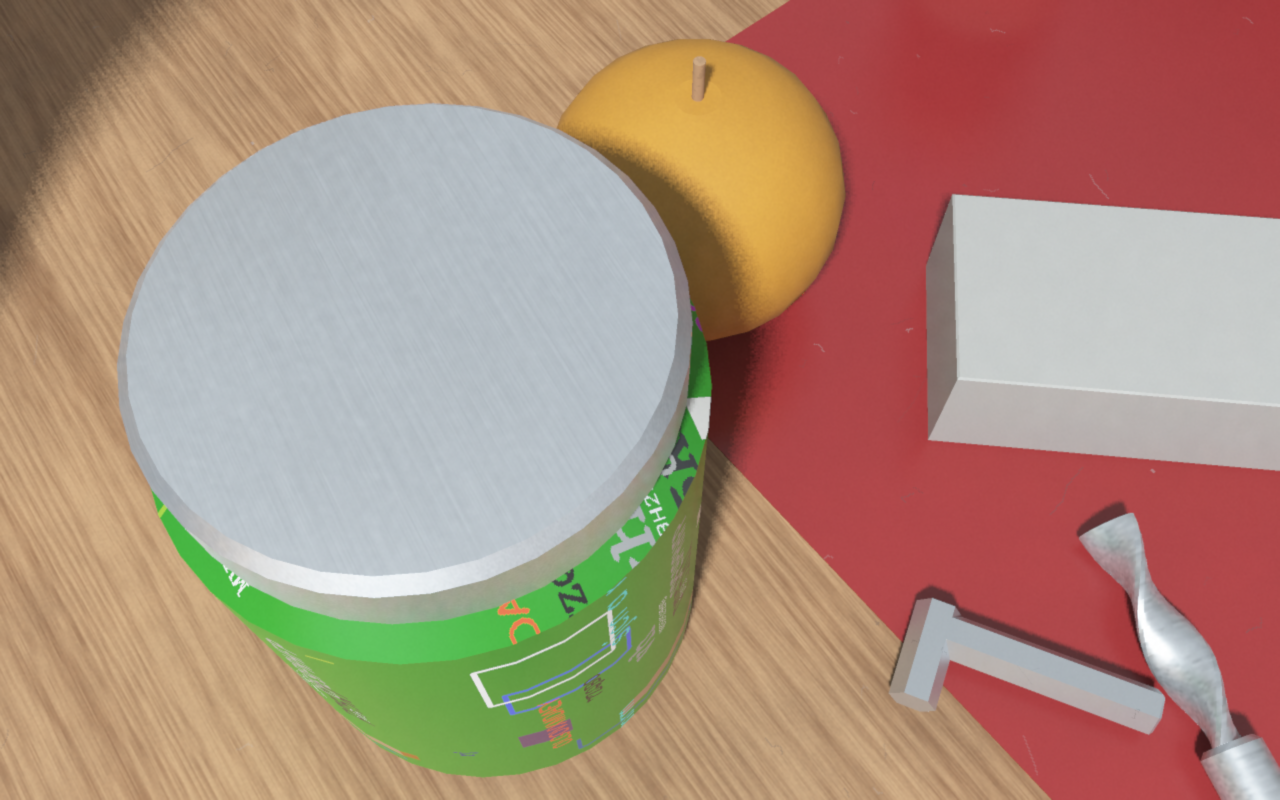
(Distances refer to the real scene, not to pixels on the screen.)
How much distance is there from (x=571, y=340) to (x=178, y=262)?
56 mm

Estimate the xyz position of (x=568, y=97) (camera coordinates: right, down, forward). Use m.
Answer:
(-0.020, -0.083, 0.321)

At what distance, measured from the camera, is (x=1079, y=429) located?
259 millimetres

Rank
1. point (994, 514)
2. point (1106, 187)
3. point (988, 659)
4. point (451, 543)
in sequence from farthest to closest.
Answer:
point (1106, 187), point (994, 514), point (988, 659), point (451, 543)

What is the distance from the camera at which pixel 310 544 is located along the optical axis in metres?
0.142

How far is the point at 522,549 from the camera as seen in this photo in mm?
143

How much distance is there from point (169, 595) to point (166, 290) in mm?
119

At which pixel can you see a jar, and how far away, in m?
(432,426), 0.150 m

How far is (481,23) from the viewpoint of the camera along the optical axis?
0.335m

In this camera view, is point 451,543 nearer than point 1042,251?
Yes

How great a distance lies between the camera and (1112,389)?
0.797 feet

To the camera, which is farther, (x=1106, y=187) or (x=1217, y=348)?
(x=1106, y=187)

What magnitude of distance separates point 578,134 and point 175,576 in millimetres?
132

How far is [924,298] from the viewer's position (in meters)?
0.289

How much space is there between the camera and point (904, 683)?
23.7 centimetres

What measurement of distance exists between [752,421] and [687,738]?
75 millimetres

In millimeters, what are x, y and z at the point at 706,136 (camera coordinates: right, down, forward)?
(13, -53, 235)

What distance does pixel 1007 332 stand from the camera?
0.819ft
